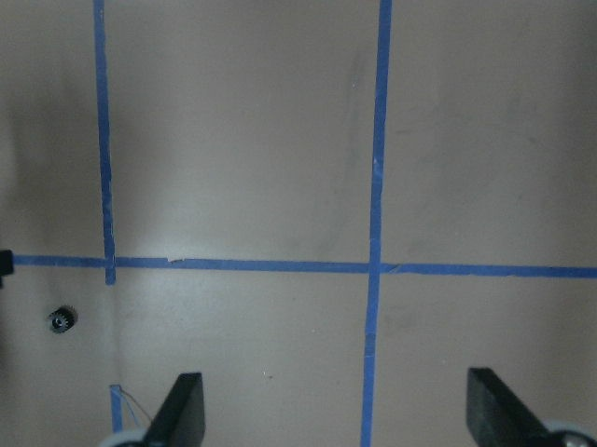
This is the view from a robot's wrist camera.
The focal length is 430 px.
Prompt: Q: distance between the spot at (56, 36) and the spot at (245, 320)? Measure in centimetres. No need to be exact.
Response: 35 centimetres.

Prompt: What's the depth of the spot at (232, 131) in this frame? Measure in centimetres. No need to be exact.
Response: 44 centimetres.

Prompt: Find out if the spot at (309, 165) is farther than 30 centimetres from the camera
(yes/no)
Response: Yes.

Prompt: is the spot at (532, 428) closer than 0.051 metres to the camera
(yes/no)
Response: No.

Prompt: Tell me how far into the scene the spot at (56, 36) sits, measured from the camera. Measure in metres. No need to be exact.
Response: 0.43 metres.

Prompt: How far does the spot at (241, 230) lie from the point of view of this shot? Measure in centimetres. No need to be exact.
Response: 46 centimetres.

